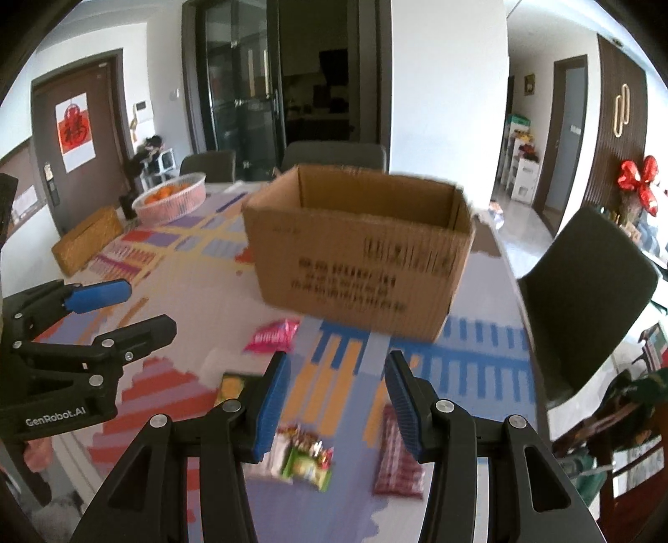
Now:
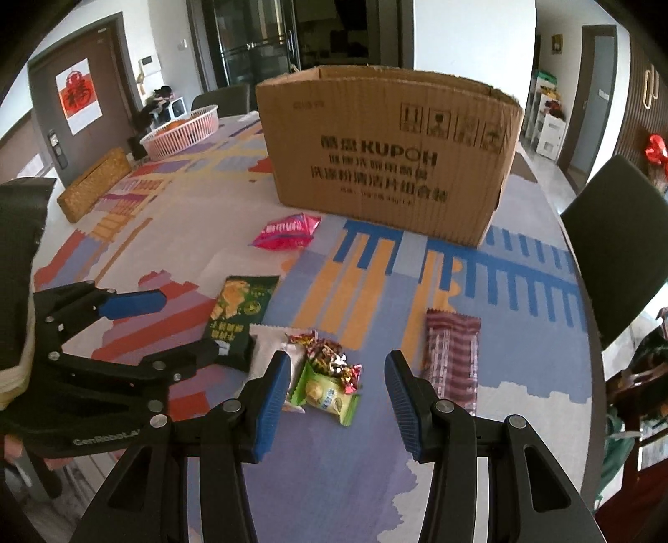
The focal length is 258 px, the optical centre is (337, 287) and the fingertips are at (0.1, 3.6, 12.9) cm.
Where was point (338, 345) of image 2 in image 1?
[316, 435]
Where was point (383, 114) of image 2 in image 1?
[350, 245]
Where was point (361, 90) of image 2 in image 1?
[331, 225]
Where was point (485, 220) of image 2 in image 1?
[438, 324]
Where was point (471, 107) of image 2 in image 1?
[424, 241]
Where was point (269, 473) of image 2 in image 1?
[268, 524]
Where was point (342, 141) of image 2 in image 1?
[317, 263]
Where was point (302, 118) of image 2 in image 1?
[282, 241]
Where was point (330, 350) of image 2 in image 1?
[310, 438]
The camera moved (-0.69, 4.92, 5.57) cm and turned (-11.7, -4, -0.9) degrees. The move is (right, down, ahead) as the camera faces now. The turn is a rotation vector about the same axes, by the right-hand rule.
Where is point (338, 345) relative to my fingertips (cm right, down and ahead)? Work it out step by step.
In image 1: (316, 435)
Lens distortion: too large to triangulate
Estimated depth ~ 17.0 cm
Right of the camera = (x - centre x) * depth / focal length = (338 - 337) * 17.0 / 258 = 0.1 cm
Down from the camera = (y - centre y) * depth / focal length = (345 - 287) * 17.0 / 258 = 3.8 cm
From the fingertips = (right, down, depth) - fingertips = (0.1, 3.8, 17.0) - (0.1, 3.6, 12.9) = (0.0, 0.2, 4.1) cm
Would closing now pinch that exact spot? no
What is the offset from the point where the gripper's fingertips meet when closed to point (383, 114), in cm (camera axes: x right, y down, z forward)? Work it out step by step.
In image 1: (350, 245)
Lens distortion: too large to triangulate
Estimated depth ~ 16.4 cm
Right of the camera ~ 3.5 cm
Down from the camera ~ -13.4 cm
From the fingertips = (right, down, depth) - fingertips = (3.5, -13.4, 16.4) - (0.1, 3.6, 12.9) = (3.4, -17.0, 3.5) cm
Would closing now pinch that exact spot? no
